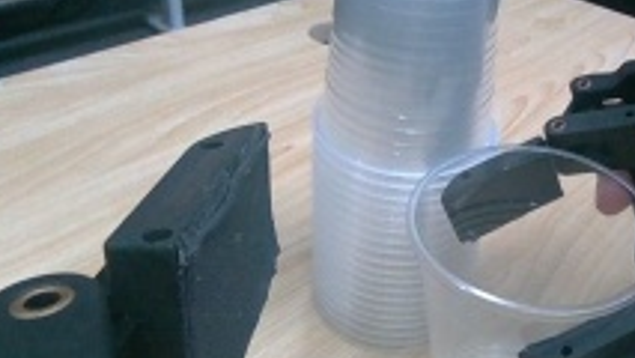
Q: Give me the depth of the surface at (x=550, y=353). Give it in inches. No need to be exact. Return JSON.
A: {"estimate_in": 6}
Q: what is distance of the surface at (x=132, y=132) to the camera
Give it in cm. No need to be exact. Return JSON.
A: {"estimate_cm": 41}
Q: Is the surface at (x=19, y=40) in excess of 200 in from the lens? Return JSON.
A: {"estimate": false}
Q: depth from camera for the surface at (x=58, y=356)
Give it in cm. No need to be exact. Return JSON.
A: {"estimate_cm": 7}
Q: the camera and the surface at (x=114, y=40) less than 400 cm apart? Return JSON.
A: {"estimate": true}
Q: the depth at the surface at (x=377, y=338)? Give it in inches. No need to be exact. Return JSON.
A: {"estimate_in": 10}
